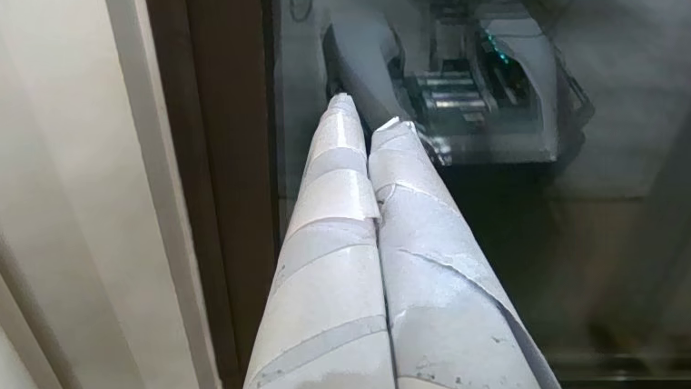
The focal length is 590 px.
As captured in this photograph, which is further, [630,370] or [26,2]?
[630,370]

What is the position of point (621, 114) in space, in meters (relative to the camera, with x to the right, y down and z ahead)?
(0.295, -0.086, 0.647)

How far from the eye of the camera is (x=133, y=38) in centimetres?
49.0

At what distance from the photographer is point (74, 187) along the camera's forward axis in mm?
522

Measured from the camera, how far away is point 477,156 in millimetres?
676

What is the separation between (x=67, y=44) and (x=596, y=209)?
626 millimetres

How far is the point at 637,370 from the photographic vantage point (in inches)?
40.49

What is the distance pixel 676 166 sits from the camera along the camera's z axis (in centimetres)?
70.3

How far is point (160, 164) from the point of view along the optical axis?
581mm

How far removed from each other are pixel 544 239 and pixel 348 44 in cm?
39.8

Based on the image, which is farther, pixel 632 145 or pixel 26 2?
pixel 632 145

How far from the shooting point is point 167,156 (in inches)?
23.89

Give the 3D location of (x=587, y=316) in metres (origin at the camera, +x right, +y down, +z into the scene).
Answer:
(0.368, 0.187, 0.918)

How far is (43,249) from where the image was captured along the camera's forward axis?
574 mm

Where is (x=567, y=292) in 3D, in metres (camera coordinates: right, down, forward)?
(0.320, 0.142, 0.870)

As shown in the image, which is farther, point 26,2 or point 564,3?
point 564,3

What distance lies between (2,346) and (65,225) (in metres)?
0.121

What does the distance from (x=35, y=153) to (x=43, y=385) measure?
288mm

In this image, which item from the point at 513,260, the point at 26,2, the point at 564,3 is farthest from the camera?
the point at 513,260

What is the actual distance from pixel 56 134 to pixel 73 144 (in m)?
0.015

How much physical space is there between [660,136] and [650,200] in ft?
0.333

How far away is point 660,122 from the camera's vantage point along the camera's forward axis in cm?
65.8

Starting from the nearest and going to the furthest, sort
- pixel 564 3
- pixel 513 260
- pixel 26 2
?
1. pixel 26 2
2. pixel 564 3
3. pixel 513 260
